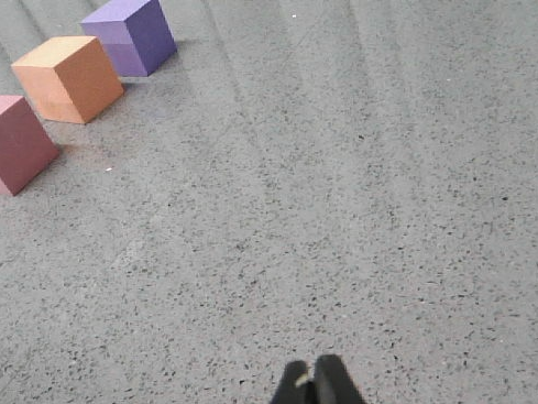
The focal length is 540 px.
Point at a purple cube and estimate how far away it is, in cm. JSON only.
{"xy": [132, 32], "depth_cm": 55.0}
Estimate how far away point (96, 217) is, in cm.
41.0
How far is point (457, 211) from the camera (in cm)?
33.4
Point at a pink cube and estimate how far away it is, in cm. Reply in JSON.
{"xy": [8, 148], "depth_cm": 44.5}
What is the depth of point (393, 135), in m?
0.41
